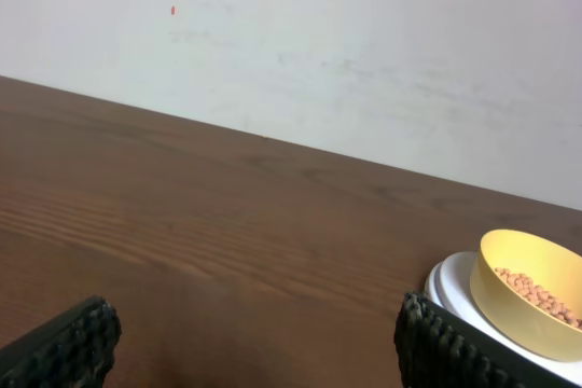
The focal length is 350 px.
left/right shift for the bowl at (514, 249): 0.248 metres to the right.
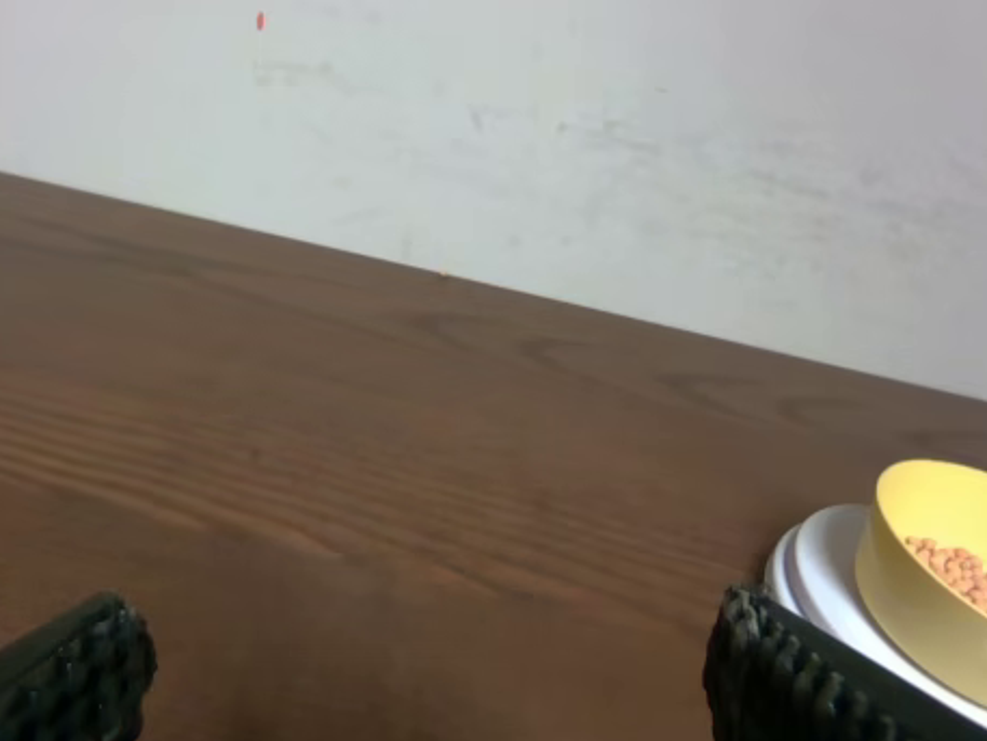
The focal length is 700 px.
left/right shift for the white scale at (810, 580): 0.172 metres to the right.
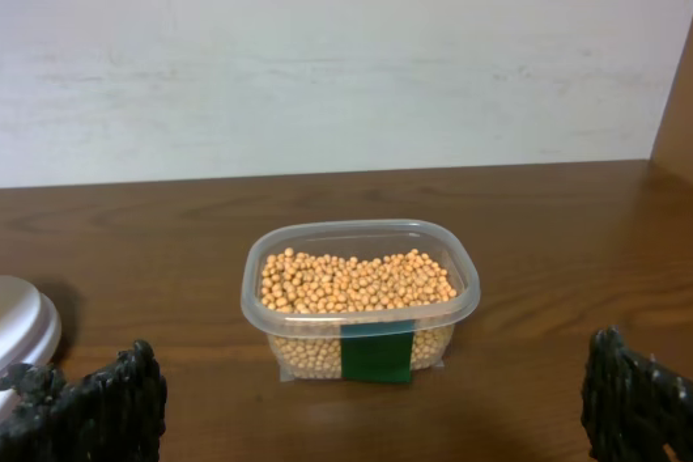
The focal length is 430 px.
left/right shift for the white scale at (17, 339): 0.235 metres to the left.
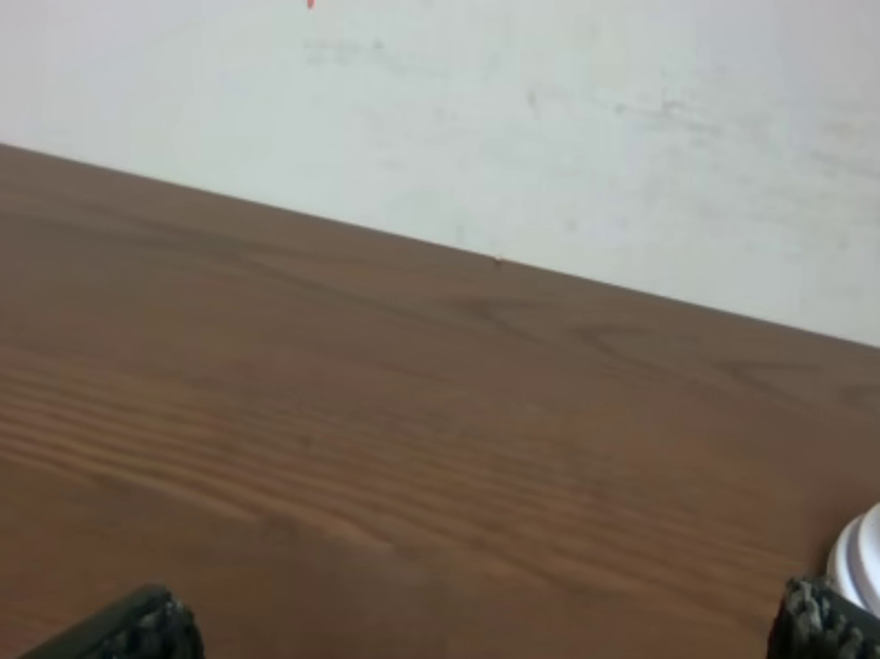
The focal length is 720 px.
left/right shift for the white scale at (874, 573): 0.172 metres to the right.
